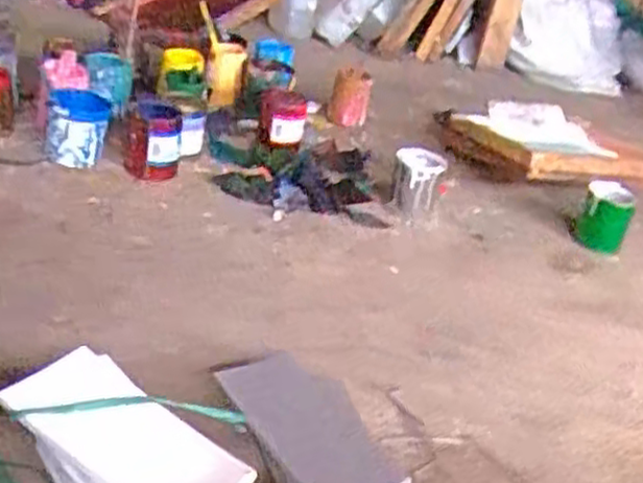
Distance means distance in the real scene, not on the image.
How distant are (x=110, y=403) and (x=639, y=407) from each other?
0.809 meters

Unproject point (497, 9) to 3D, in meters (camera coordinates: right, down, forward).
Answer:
(0.522, -0.686, 2.317)

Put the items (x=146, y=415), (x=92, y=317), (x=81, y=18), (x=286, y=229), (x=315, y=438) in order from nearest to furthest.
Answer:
(x=146, y=415), (x=315, y=438), (x=92, y=317), (x=286, y=229), (x=81, y=18)

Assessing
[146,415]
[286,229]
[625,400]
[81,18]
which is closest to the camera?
[146,415]

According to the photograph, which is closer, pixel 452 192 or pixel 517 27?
pixel 452 192

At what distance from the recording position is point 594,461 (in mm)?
1085

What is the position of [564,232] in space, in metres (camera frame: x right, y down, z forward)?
(0.505, -0.018, 1.621)

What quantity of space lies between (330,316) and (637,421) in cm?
51.4

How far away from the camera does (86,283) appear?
1.379 m

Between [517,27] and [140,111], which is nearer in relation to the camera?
[140,111]

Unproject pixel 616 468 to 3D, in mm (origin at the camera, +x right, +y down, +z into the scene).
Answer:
(408, 314, 1075)

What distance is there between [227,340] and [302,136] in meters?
0.560

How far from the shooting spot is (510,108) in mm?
1784

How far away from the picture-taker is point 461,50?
244.4cm

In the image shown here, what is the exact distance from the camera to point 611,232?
1588 millimetres

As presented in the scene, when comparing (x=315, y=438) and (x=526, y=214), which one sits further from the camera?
(x=526, y=214)

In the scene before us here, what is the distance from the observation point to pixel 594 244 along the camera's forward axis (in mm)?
1605

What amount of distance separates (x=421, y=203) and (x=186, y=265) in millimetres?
496

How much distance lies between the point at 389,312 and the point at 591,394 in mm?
352

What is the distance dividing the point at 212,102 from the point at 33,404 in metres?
1.115

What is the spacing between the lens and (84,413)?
86.4 cm

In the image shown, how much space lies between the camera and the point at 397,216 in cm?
158.4

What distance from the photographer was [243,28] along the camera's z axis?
89.22 inches
